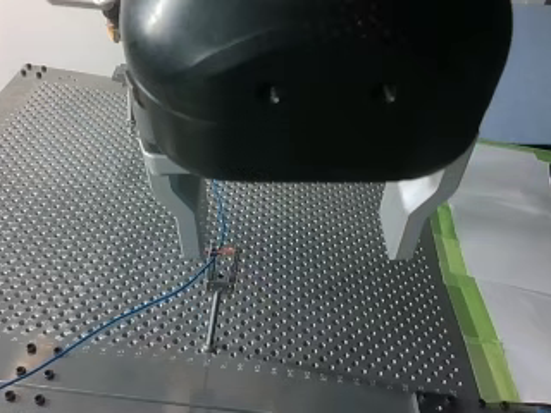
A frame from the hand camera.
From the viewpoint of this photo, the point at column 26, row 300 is 62.7 cm away.
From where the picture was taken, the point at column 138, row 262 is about 70.8 cm away.
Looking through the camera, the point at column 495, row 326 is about 73.4 cm away.
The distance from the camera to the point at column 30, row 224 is 72.6 cm.
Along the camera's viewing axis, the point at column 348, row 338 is 66.9 cm out.
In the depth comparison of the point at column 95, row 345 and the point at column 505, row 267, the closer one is the point at column 95, row 345.
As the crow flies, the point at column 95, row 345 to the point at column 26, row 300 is 11.0 cm.
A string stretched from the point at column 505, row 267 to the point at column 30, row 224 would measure 71.8 cm.
